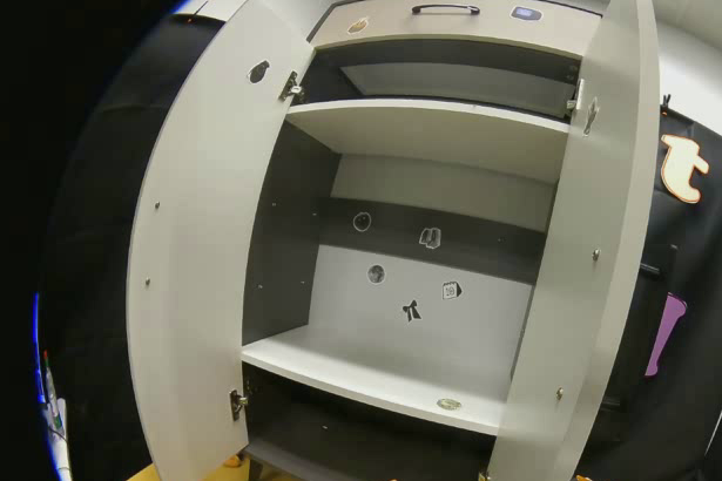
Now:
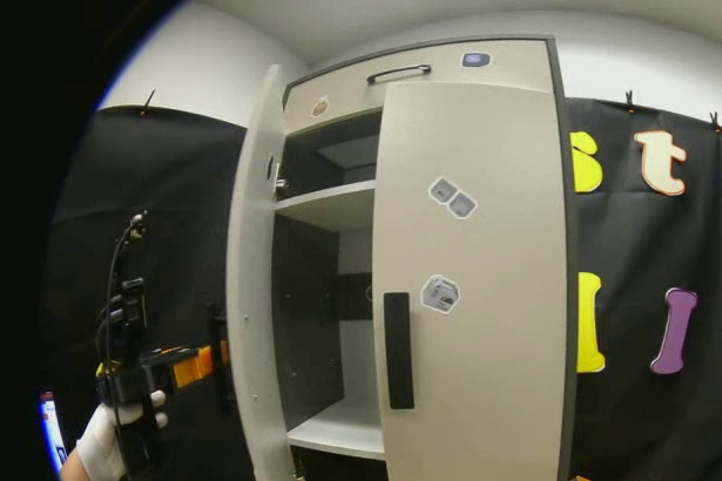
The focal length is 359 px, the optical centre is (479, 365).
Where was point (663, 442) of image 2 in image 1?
[620, 445]
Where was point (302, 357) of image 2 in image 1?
[271, 276]
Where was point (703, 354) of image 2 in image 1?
[680, 366]
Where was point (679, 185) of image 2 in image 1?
[694, 195]
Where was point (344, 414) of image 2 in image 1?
[308, 341]
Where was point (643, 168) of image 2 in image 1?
[664, 169]
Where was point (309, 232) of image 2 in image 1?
[312, 147]
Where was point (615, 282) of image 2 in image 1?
hidden
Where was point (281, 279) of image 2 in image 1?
[274, 192]
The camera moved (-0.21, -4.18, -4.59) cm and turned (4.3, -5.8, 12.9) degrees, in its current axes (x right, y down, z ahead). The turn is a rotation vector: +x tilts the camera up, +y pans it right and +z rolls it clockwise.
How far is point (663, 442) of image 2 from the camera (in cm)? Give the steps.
Match in image 1: (620, 445)
Lens distortion: too large to triangulate
Estimated depth ≈ 99.6 cm
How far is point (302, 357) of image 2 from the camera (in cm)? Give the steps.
Match in image 1: (271, 276)
Lens distortion: too large to triangulate
Estimated depth ≈ 66.1 cm
